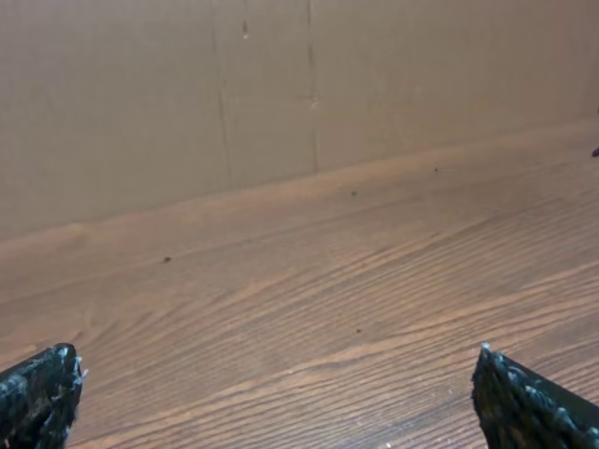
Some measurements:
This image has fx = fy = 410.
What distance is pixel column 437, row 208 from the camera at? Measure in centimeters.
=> 54.5 centimeters
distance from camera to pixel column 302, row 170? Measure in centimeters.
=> 67.8 centimeters
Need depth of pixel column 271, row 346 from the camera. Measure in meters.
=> 0.342 meters
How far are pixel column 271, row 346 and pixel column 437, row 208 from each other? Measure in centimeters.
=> 31.5 centimeters
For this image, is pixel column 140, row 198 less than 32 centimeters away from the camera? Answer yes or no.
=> no
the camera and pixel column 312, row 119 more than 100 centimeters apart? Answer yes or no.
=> no
